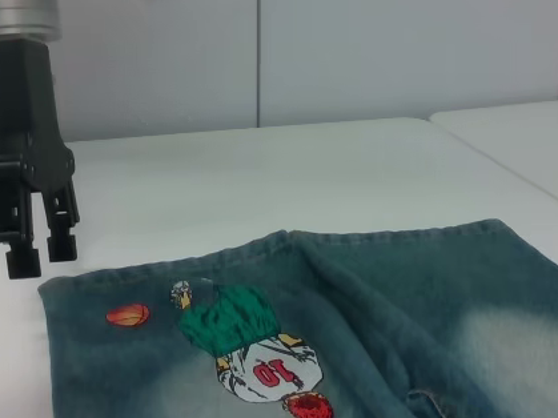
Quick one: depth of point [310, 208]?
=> 688 millimeters.
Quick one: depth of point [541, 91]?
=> 964 millimeters.
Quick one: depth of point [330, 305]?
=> 537 millimeters.
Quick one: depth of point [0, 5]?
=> 446 millimeters.
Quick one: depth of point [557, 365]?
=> 482 millimeters.
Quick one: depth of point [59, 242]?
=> 527 millimeters.
